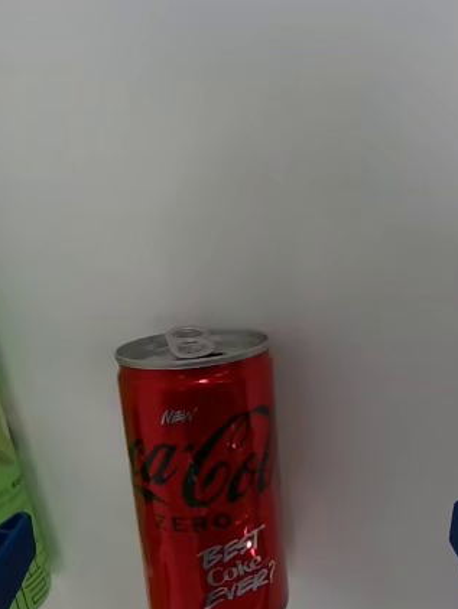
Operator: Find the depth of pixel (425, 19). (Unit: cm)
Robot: 17.1 centimetres
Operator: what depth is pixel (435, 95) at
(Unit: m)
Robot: 0.173 metres
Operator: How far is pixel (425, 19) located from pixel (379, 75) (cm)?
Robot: 1.9 centimetres
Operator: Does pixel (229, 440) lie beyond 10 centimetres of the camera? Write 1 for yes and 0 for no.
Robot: 1
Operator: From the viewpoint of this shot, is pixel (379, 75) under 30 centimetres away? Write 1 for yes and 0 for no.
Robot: 1
